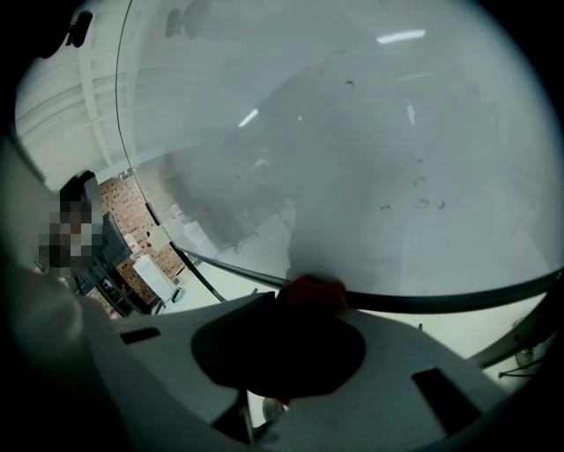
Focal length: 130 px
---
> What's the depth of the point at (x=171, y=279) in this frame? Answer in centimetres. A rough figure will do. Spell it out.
Two hundred fifteen centimetres
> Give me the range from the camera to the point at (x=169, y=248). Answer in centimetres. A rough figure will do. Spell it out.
Two hundred eighteen centimetres
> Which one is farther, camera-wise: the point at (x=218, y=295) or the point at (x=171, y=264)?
The point at (x=171, y=264)
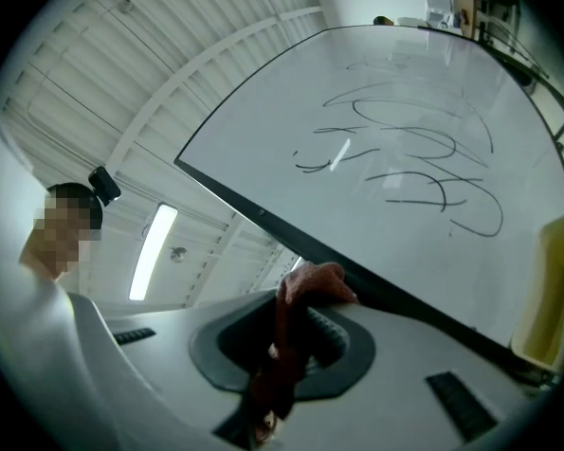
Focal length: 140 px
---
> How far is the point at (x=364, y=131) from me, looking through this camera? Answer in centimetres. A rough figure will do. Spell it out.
Thirteen centimetres
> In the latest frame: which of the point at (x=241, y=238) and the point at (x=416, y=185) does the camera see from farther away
The point at (x=241, y=238)
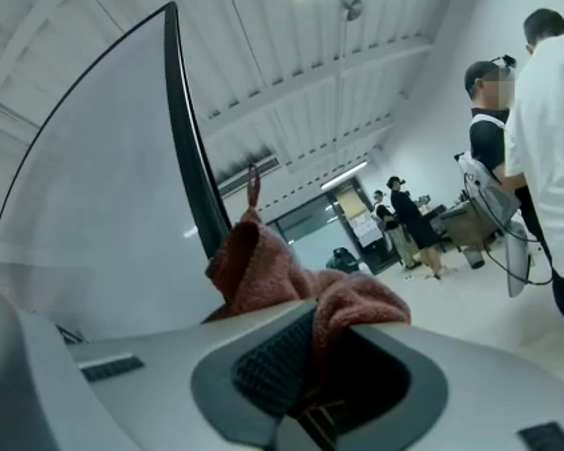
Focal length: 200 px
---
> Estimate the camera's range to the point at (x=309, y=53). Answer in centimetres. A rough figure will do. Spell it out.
One hundred fifty-four centimetres
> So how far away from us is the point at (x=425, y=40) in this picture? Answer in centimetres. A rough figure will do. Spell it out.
One hundred forty-five centimetres
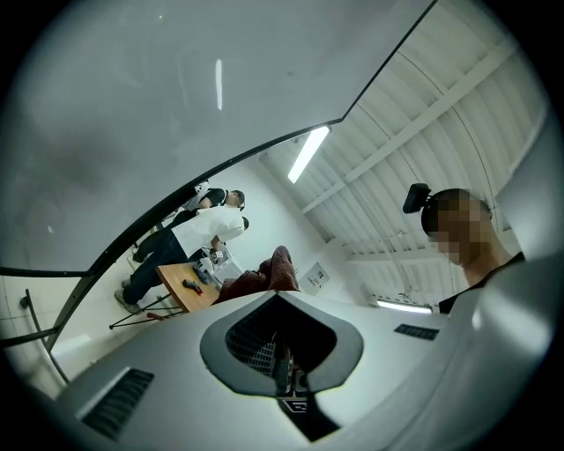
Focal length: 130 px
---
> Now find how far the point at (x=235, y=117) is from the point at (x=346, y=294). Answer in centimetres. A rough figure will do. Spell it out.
Three hundred forty-eight centimetres
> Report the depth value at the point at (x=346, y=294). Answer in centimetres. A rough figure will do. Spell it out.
Two hundred sixty-five centimetres
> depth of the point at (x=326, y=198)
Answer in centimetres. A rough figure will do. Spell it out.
Two hundred twenty-five centimetres
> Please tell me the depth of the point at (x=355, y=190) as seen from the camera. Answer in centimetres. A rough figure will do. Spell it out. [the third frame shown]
Four hundred sixty-one centimetres
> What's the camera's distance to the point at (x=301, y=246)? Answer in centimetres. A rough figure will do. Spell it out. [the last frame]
Two hundred seventy-seven centimetres
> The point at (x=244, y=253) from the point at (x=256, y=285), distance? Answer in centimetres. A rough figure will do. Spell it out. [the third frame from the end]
Ninety-six centimetres
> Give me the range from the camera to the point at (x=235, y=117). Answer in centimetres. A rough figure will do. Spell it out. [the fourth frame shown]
Nineteen centimetres
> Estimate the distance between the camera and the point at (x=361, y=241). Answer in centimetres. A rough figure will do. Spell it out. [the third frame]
Four hundred fifty-three centimetres
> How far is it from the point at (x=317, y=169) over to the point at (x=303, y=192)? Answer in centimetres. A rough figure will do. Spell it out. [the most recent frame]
Seventy-seven centimetres
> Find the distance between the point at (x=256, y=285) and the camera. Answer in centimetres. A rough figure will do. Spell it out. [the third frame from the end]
Three hundred eighteen centimetres
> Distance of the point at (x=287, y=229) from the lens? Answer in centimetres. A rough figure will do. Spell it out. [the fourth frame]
Two hundred seventy-nine centimetres
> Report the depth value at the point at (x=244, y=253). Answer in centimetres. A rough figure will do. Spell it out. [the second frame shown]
Two hundred seventy-five centimetres
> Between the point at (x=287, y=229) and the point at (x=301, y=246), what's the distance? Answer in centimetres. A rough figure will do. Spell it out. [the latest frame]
Forty-seven centimetres
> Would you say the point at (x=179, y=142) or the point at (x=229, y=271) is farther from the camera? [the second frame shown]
The point at (x=229, y=271)
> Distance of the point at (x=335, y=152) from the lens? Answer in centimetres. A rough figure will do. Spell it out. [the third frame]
Three hundred thirty-nine centimetres
